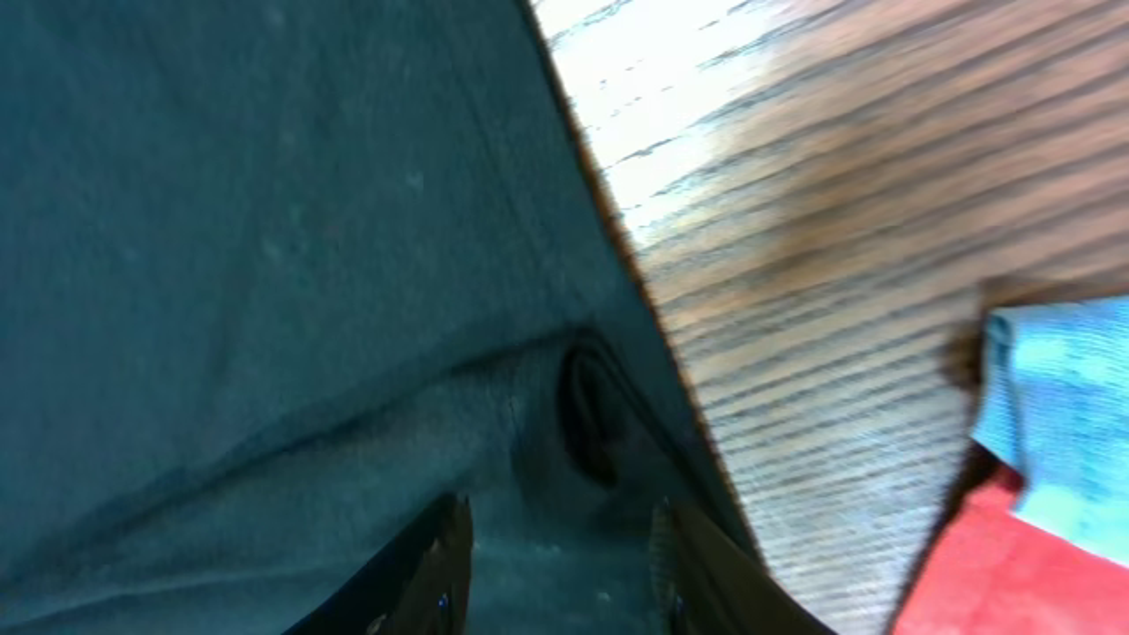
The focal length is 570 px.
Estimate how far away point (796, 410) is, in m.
0.125
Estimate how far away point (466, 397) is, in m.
0.149
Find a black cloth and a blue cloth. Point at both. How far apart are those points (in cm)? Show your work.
Black cloth: pixel (314, 281), depth ≈ 15.1 cm
Blue cloth: pixel (1052, 425), depth ≈ 9.8 cm
Gap across the image ≈ 15.3 cm
Depth gap = 15.1 - 9.8 = 5.3 cm
Distance = √(gap across the image² + depth gap²) = √(15.3² + 5.3²) = 16.2 cm
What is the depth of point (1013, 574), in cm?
11.8
